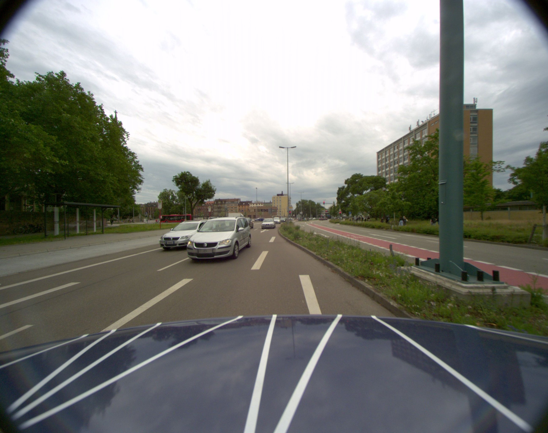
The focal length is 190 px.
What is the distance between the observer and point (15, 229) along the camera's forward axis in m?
18.5

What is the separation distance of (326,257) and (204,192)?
127ft

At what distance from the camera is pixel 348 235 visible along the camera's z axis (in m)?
18.0

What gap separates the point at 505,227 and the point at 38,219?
47907 millimetres

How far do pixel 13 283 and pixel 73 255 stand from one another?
15.1 feet

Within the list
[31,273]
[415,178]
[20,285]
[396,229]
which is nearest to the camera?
[20,285]

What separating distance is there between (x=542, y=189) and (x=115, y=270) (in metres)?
20.3

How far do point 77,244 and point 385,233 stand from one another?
26.2m

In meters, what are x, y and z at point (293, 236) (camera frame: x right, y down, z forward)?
(1.30, 1.29, 13.81)

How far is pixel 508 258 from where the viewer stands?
322 inches

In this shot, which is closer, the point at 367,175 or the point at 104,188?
the point at 104,188

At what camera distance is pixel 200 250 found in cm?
663

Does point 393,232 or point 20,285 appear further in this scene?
point 393,232

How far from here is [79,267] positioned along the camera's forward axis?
288 inches

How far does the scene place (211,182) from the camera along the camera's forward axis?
42326mm

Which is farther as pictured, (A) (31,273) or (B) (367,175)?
(B) (367,175)

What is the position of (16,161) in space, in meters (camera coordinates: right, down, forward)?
(-15.06, -3.30, 11.20)

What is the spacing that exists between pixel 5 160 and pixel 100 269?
10834mm

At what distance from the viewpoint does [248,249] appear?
989cm

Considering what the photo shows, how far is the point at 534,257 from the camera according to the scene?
854cm

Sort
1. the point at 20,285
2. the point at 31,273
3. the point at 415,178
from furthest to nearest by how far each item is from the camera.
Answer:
the point at 415,178, the point at 31,273, the point at 20,285

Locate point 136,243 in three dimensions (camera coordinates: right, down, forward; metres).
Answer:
(-9.83, 1.79, 13.64)

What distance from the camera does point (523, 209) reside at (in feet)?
90.2
